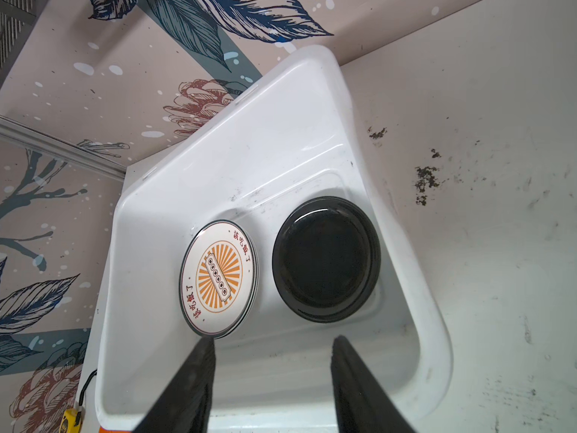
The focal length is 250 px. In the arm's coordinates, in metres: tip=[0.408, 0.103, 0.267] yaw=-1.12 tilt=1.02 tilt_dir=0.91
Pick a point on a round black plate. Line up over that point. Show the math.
Round black plate: pixel (327, 252)
Spot straight below the gripper: (403, 327)
Error right in the image ≈ -0.073 m
Error up in the image ≈ 0.086 m
Image right, in the arm's axes = (cos(yaw), sin(yaw)) = (cos(-1.12), sin(-1.12)) = (0.436, -0.900)
Image up, in the arm's axes = (-sin(yaw), cos(yaw)) = (0.900, 0.436)
Move = error right × image right + error up × image up = -0.073 × (0.436, -0.900) + 0.086 × (0.900, 0.436) = (0.046, 0.103) m
Goal = tip + move = (0.408, 0.103) + (0.046, 0.103) = (0.454, 0.206) m
Distance to move = √(0.046² + 0.103²) = 0.113 m
Lined up already (within 0.02 m)? 0.113 ≥ 0.02, so no
